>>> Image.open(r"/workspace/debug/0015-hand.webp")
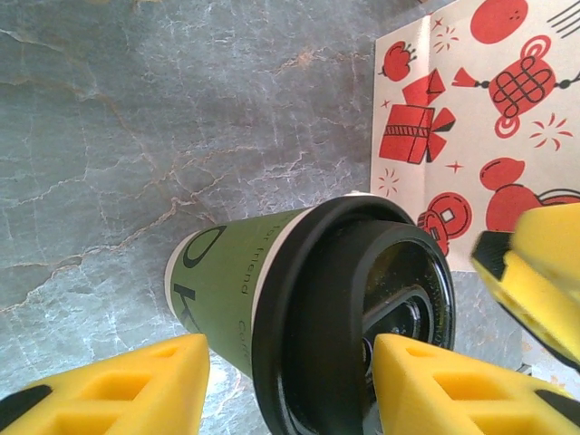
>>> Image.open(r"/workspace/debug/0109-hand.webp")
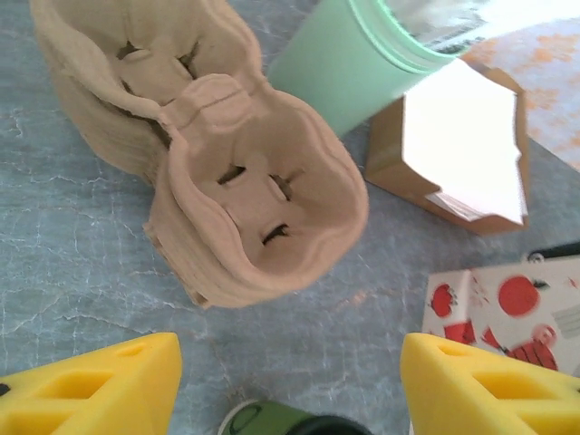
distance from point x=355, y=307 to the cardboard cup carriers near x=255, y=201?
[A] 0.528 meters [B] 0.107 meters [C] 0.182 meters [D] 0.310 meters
C
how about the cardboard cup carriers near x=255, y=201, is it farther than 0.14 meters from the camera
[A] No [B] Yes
B
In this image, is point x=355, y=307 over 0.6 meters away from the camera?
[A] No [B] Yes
A
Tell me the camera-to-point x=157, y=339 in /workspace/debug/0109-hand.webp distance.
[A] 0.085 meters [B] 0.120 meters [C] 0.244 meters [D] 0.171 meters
A
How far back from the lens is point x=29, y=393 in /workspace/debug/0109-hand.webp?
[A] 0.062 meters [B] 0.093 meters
A
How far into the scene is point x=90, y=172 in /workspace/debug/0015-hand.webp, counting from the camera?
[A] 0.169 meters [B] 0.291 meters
A
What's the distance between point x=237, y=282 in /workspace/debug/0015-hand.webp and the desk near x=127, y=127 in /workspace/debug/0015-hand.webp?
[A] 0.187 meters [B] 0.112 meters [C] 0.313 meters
B
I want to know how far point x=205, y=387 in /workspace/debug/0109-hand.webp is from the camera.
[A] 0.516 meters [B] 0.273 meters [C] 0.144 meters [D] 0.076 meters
B
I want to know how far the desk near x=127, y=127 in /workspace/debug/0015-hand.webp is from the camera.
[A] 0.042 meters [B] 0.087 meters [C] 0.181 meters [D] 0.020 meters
C
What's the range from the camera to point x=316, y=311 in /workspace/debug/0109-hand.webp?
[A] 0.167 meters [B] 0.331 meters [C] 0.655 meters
B
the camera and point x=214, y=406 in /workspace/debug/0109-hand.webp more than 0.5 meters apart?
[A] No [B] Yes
A
